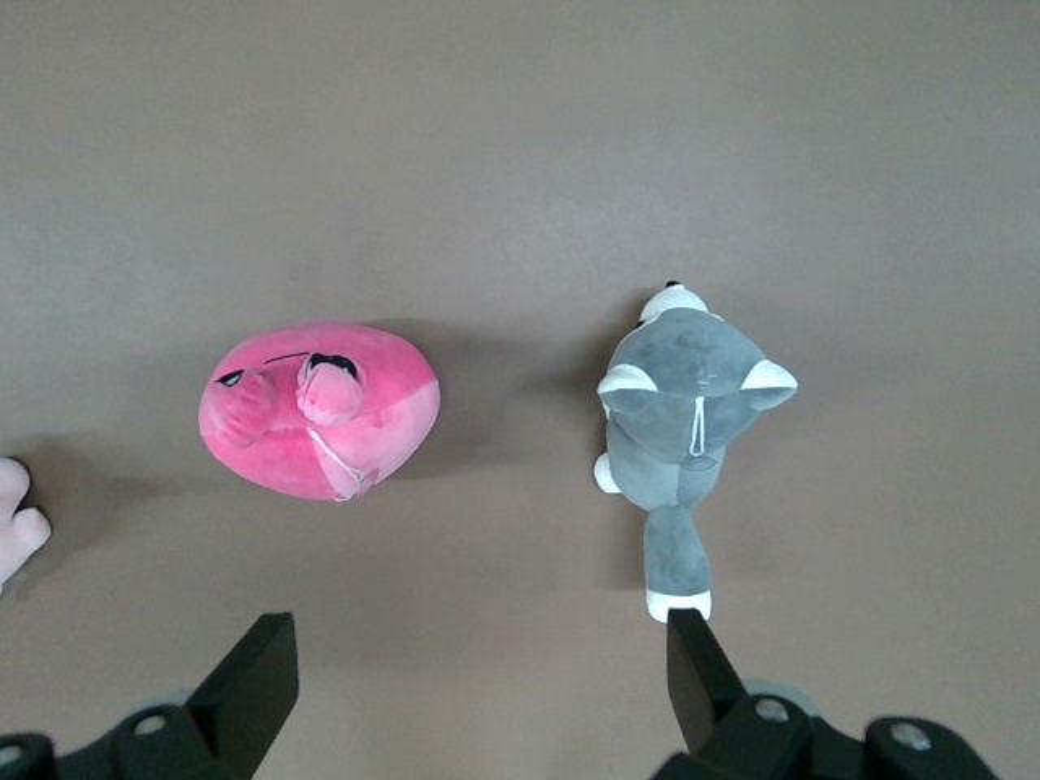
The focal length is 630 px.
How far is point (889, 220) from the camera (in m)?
0.56
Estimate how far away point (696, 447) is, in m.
0.46
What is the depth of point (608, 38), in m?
0.54
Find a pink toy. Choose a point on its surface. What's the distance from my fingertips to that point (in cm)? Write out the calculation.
Where the fingertips would meet: at (482, 621), depth ~ 16.4 cm
Pink toy: at (316, 410), depth ~ 40.4 cm
Forward = object depth - fingertip depth = 40.4 - 16.4 = 24.0 cm
Right of the fingertips ~ -12.3 cm
Down from the fingertips ~ -4.8 cm
Distance = sqrt(forward**2 + right**2 + down**2) = sqrt(24.0**2 + (-12.3)**2 + (-4.8)**2) = 27.4 cm
